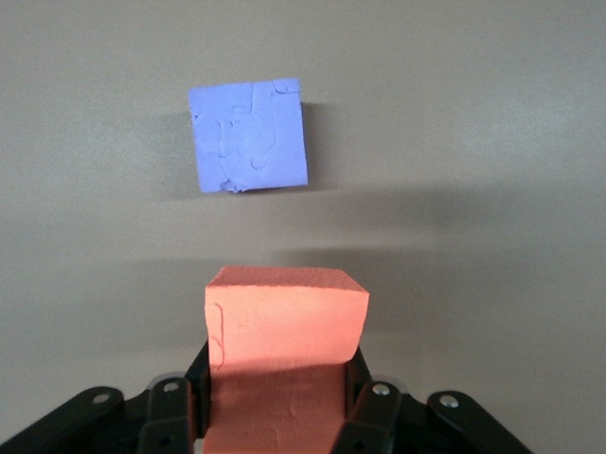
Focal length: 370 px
<question>How wide must the gripper open to fit around the bluish-purple cube (cm)? A rough figure will do. Spell it out.</question>
<answer>Six centimetres.</answer>
<question>Is the orange block or is the bluish-purple cube the farther one from the camera?</question>
<answer>The bluish-purple cube.</answer>
